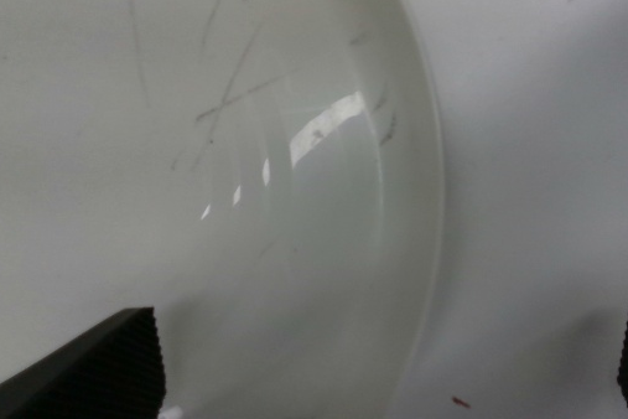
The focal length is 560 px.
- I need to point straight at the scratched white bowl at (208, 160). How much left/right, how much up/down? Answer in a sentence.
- To line the gripper up with the scratched white bowl, it should move 46 millimetres to the left and 33 millimetres up.
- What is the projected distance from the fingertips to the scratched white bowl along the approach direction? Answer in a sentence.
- For the fingertips to be even with the scratched white bowl, the arm must advance 29 millimetres.
